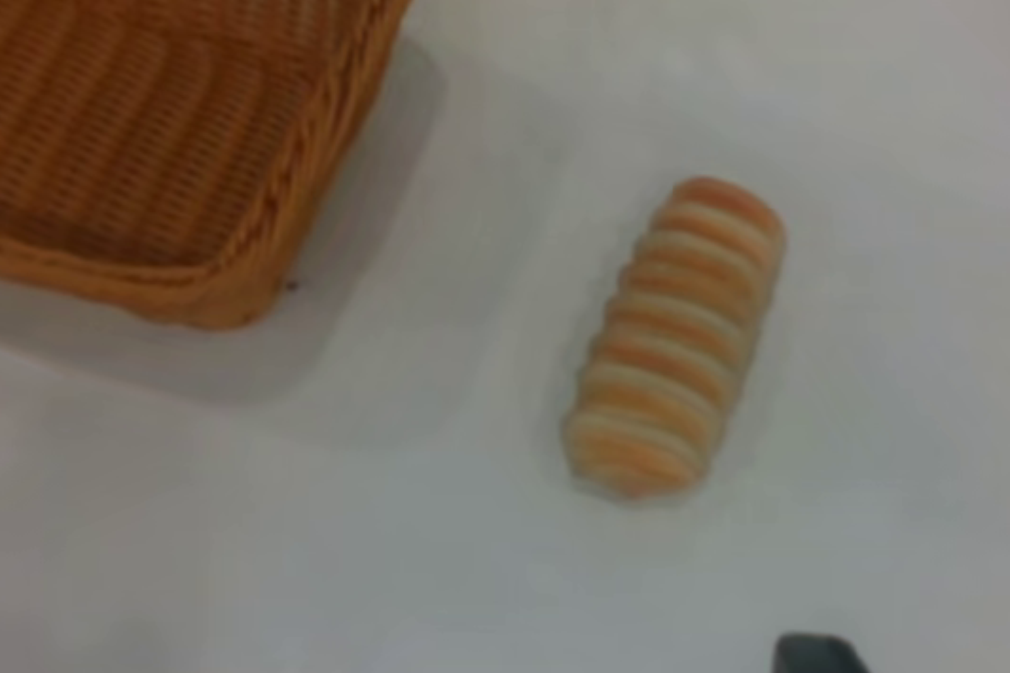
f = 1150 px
- Estimate the physical length of the bread near (x=658, y=387) from the picture. Tell me briefly.
- Roughly 14.0 centimetres at its longest.
- Measure how far the basket near (x=154, y=122) and the bread near (x=658, y=387) are from each other. Tell me briefly.
- Somewhere around 25.5 centimetres.
- How much distance separates the camera from the bread near (x=658, y=387)? Tell me briefly.
- 44.7 centimetres or so.
